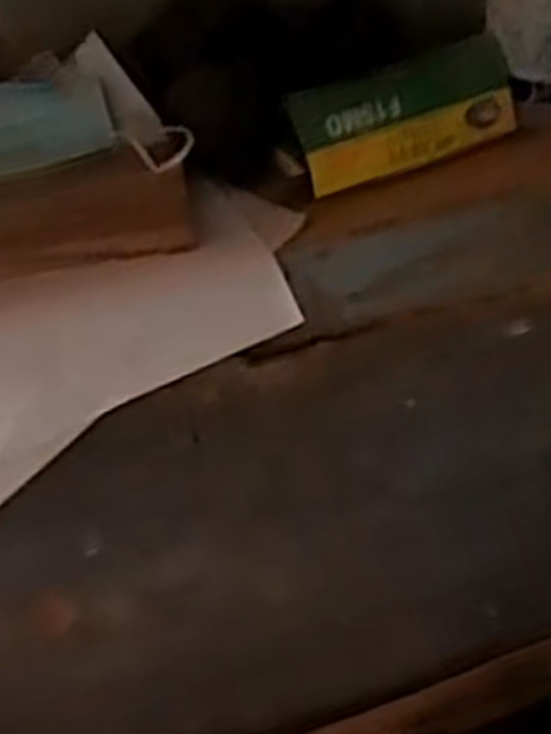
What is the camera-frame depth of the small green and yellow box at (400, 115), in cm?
55.7
